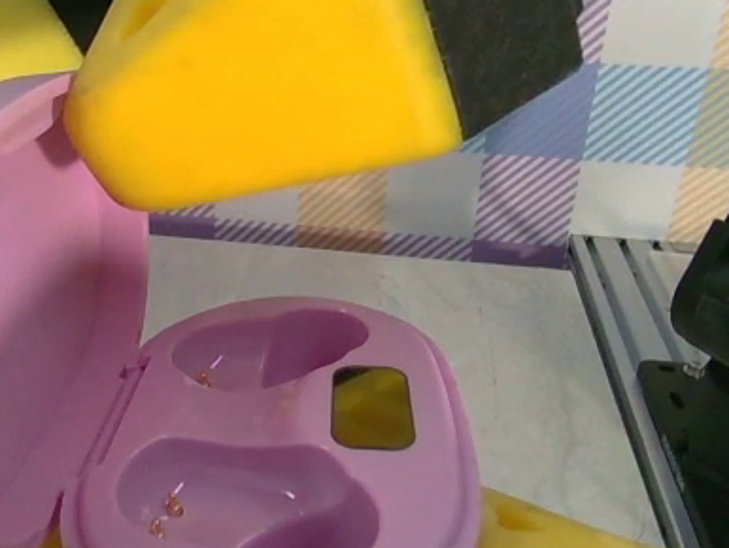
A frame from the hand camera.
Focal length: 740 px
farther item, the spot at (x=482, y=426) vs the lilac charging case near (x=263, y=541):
The spot at (x=482, y=426).
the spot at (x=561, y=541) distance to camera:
73 millimetres.
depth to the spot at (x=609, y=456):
466 millimetres.
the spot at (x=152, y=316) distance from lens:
567 millimetres.
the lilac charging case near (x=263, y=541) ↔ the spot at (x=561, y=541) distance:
28 millimetres.
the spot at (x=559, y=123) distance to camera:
690 millimetres.
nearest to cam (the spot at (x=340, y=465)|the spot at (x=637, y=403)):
The spot at (x=340, y=465).
